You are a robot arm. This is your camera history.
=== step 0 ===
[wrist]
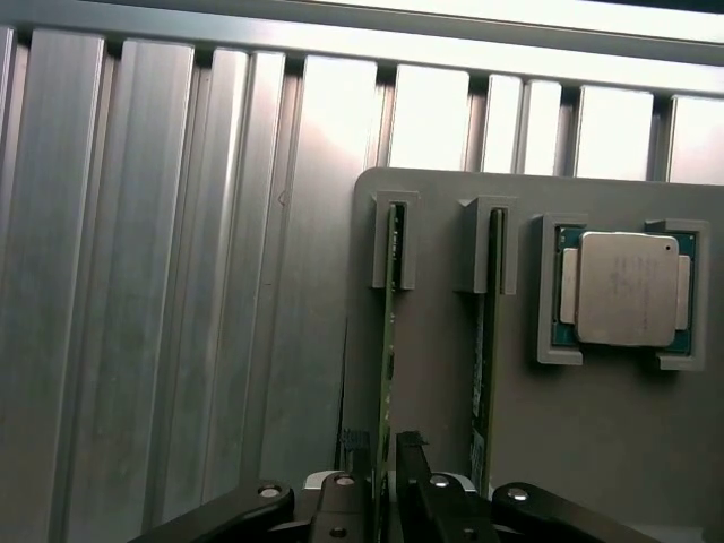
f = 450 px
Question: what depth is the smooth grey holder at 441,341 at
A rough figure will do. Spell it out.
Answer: Eighteen centimetres.

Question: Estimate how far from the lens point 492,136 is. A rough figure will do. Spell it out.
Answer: Nineteen centimetres.

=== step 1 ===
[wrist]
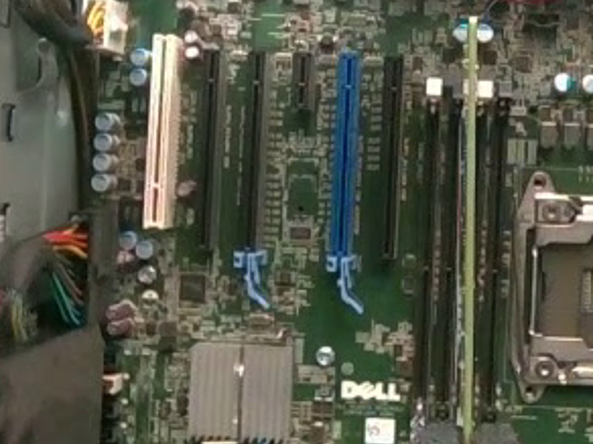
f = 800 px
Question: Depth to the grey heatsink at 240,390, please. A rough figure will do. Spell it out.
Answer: Thirty-seven centimetres.

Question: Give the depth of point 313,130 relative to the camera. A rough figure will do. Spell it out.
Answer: Thirty-seven centimetres.

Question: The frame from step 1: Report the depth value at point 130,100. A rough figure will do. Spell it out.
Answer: Thirty-eight centimetres.

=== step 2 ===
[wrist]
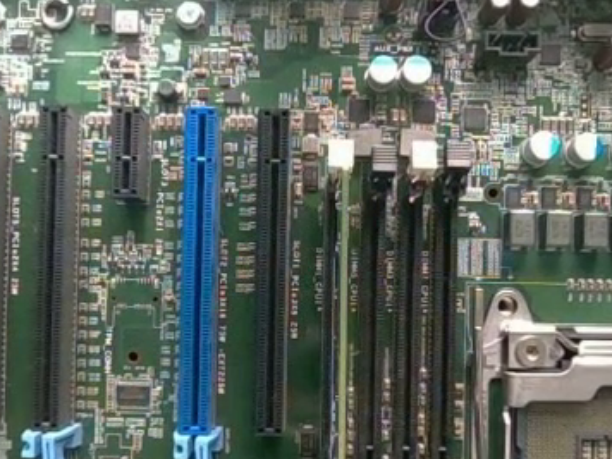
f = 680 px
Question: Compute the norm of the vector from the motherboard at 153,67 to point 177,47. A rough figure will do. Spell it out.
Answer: One centimetre.

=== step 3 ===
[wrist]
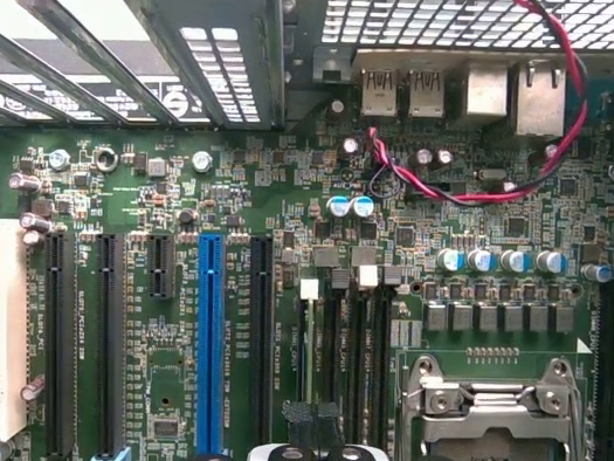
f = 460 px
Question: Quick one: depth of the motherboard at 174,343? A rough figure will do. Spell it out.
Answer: Nineteen centimetres.

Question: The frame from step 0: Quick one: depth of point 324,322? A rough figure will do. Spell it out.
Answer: Nineteen centimetres.

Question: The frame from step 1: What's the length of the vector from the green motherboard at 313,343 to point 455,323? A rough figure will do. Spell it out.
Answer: Six centimetres.

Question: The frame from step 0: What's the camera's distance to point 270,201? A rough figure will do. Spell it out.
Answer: Nineteen centimetres.

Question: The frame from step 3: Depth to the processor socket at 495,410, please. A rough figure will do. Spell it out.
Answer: Eighteen centimetres.

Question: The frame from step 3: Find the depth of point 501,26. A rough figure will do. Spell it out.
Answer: Fourteen centimetres.

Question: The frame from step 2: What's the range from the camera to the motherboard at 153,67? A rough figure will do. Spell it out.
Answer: Twenty centimetres.

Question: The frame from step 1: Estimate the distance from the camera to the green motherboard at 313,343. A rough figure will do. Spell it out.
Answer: Thirty-seven centimetres.

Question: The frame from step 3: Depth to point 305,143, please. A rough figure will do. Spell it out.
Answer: Nineteen centimetres.

